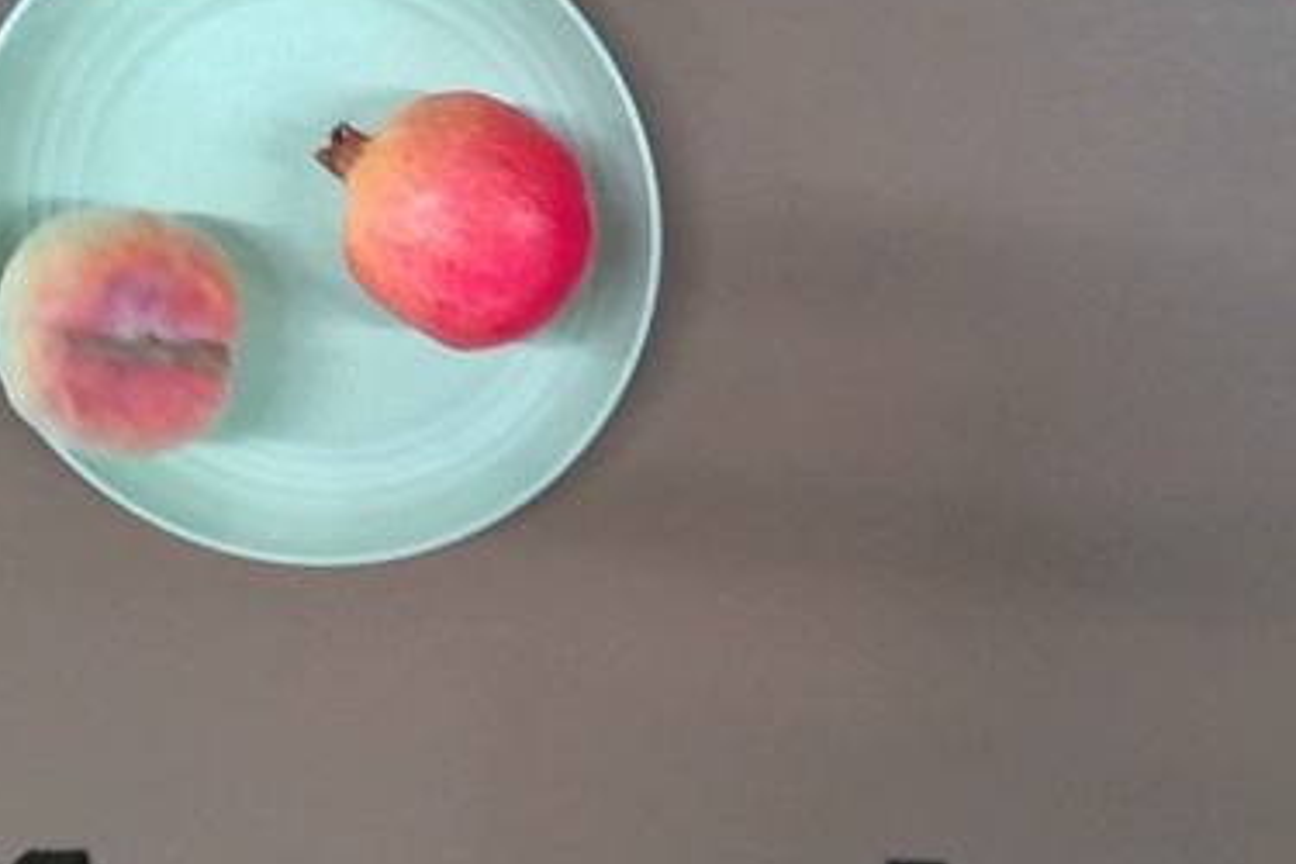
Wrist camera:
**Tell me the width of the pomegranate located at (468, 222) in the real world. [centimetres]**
Close to 7.3 cm.

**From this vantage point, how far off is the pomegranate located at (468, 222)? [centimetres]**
That's 38.4 cm.

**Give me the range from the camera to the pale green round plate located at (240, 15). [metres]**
The camera is 0.432 m from the pale green round plate located at (240, 15).

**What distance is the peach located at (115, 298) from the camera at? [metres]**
It's about 0.395 m away.

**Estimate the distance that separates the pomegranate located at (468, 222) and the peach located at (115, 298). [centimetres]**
About 10.8 cm, straight-line.

